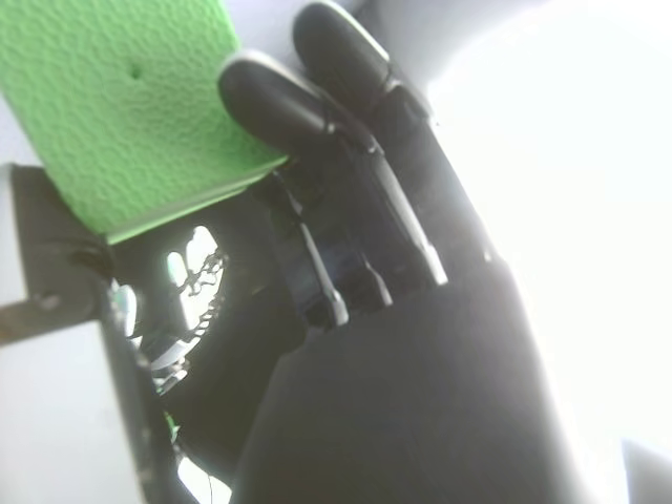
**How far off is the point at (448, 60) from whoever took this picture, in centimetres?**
38.4 cm.

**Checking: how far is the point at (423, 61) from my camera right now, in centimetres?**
40.7 cm.

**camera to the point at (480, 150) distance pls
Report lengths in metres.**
0.458 m.

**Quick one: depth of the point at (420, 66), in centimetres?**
41.5 cm.

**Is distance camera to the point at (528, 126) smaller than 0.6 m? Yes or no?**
Yes.

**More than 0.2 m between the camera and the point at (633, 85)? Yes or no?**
Yes.

